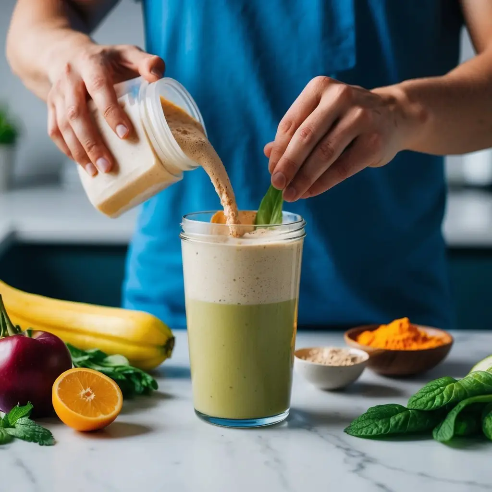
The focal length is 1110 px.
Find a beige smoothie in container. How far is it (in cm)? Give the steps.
Position in the image: (241, 318)
Edges: (241, 237), (241, 426)
Apparent size = 426 - 237 = 189 px
Actual size: about 16.2 cm
Depth = focal length * actual size / apparent size = 1110 * 16.2 / 189 = 95.1 cm
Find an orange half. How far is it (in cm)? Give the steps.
Position in the image: (86, 399)
Edges: (53, 388), (120, 409)
Apparent size = sqrt((120 - 53)^2 + (409 - 388)^2) = 70 px
Actual size: about 6.0 cm
Depth = focal length * actual size / apparent size = 1110 * 6.0 / 70 = 95.1 cm
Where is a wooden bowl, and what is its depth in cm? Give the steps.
Position in the image: (401, 357)
Edges: (345, 342), (447, 355)
Apparent size = sqrt((447 - 345)^2 + (355 - 342)^2) = 103 px
Actual size: about 9.8 cm
Depth = focal length * actual size / apparent size = 1110 * 9.8 / 103 = 105.6 cm
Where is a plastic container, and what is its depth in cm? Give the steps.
Position in the image: (140, 148)
Edges: (110, 216), (170, 79)
Apparent size = sqrt((170 - 110)^2 + (216 - 79)^2) = 150 px
Actual size: about 13.4 cm
Depth = focal length * actual size / apparent size = 1110 * 13.4 / 150 = 99.2 cm
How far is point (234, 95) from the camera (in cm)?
126.2
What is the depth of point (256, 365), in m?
0.96
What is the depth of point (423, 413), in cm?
93.2
